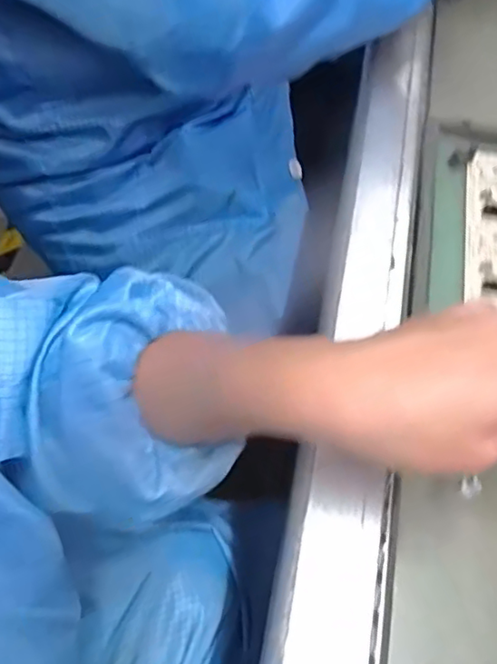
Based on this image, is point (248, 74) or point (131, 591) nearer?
point (248, 74)

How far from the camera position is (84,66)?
49.5 cm

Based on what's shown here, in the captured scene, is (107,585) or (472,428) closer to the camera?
(472,428)

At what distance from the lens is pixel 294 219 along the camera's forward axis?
1.994 ft

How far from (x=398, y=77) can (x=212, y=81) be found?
0.533 ft

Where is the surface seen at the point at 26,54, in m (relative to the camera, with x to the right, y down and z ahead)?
(-0.172, -0.218, 0.486)

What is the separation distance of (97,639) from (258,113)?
1.633ft

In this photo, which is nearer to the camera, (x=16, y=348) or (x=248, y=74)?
(x=16, y=348)

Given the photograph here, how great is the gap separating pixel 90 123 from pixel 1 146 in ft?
0.319

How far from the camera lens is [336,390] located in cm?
24.8

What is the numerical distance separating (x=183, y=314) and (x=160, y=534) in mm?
245

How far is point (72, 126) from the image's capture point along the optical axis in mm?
549

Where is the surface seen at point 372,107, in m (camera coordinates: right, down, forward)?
(0.096, -0.171, 0.448)

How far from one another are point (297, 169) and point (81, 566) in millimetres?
426

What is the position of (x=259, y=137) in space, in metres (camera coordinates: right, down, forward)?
(0.014, -0.201, 0.615)

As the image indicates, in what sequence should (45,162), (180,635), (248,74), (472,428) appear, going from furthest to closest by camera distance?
1. (45,162)
2. (180,635)
3. (248,74)
4. (472,428)

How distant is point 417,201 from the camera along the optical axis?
0.411 metres

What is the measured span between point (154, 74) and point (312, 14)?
0.107m

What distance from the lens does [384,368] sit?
0.803 ft

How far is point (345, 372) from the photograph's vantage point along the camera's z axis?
248mm

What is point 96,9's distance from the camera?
14.37 inches

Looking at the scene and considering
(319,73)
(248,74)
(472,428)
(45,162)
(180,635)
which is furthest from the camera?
(319,73)

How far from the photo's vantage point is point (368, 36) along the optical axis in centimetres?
42.6
